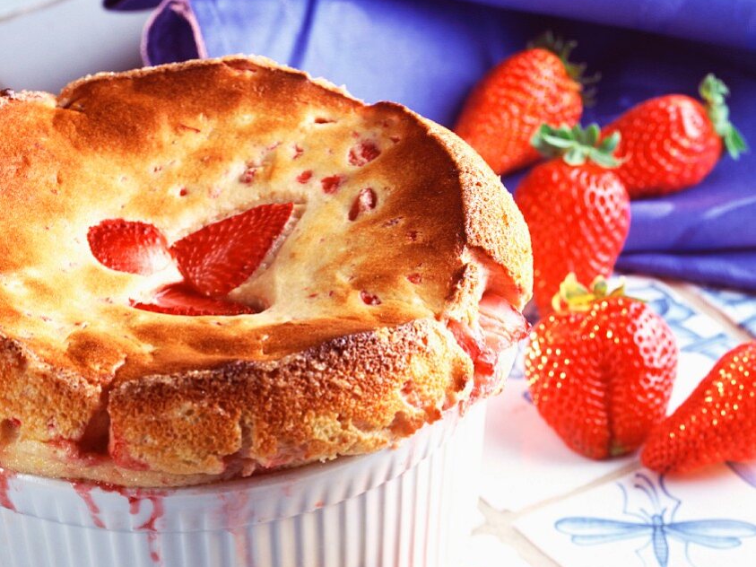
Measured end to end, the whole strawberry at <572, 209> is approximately 59mm.
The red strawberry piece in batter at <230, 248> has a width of 25mm.
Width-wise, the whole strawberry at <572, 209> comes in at 35mm.
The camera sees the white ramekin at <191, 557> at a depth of 568mm.
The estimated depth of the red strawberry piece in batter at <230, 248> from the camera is 605mm.
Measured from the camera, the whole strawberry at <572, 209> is 710mm away.
